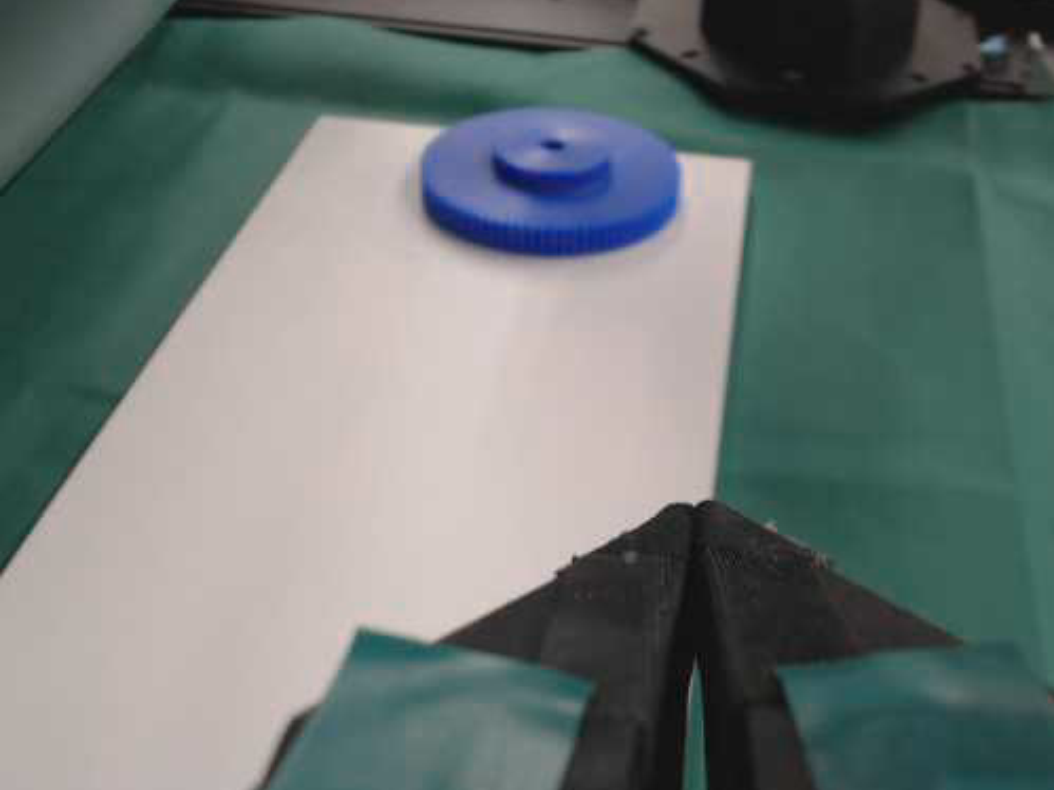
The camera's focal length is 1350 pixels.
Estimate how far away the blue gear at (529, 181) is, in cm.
62.8
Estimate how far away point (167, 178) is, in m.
0.644
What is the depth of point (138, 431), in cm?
48.5
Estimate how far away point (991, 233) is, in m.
0.655
